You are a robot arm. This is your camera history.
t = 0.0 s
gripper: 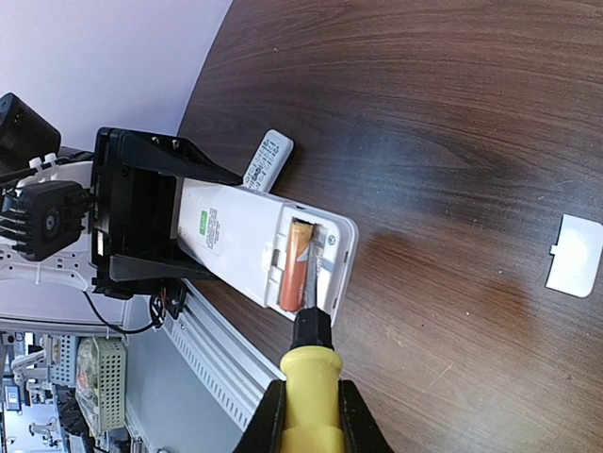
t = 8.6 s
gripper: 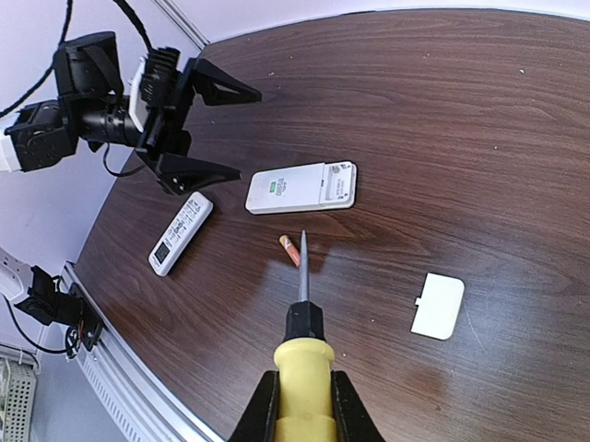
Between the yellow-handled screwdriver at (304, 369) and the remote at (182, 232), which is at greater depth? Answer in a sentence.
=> The remote is the more distant one.
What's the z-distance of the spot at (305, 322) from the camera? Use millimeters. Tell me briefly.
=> Approximately 96 millimeters.
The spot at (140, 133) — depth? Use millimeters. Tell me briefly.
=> Somewhere near 280 millimeters.
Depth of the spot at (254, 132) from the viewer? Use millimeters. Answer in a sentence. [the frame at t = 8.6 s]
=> The depth is 474 millimeters.
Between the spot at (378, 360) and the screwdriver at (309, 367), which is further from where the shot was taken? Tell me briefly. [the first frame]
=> The spot at (378, 360), by depth.
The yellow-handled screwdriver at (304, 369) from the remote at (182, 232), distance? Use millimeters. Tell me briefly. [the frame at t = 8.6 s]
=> Just about 381 millimeters.
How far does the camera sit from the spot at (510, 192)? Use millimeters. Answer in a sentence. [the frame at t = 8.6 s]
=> I'd say 258 millimeters.
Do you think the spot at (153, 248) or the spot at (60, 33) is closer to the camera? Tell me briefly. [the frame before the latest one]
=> The spot at (153, 248), I think.
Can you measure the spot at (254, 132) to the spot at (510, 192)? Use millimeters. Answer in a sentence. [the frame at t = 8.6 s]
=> That's roughly 367 millimeters.
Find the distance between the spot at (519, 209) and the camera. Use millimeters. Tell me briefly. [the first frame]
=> About 211 millimeters from the camera.
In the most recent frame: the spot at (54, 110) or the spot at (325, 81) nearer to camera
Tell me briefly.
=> The spot at (54, 110), by the look of it.
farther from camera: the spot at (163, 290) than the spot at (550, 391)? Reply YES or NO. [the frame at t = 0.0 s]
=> YES.
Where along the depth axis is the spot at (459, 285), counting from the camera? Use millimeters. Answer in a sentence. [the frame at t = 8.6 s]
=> The spot at (459, 285) sits about 242 millimeters away.
